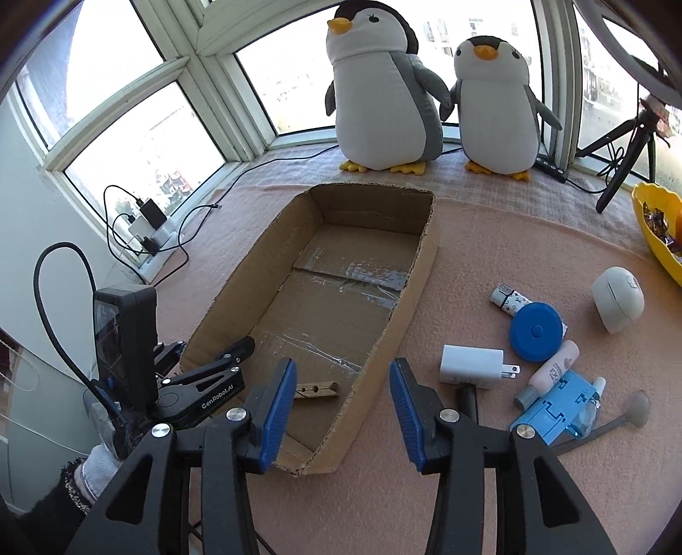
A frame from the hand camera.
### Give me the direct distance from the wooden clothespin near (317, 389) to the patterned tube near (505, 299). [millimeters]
182 mm

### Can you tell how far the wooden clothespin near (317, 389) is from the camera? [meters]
0.208 m

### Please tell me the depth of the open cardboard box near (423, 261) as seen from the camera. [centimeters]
20.5 cm

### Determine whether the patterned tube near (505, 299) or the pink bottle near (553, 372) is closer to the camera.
the pink bottle

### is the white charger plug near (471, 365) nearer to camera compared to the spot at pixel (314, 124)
yes

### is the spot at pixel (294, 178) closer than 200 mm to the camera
no

